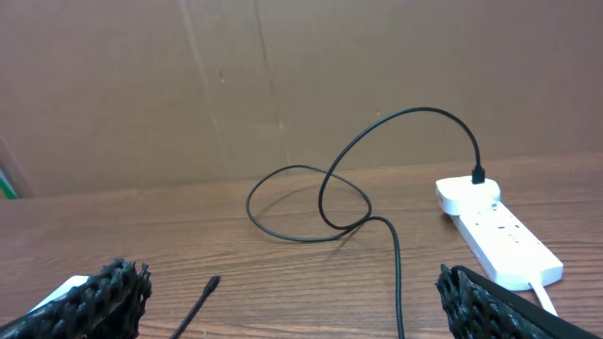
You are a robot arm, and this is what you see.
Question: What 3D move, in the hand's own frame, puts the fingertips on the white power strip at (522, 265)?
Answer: You'd move 22.0 cm to the right, 14.1 cm down and 16.3 cm forward.

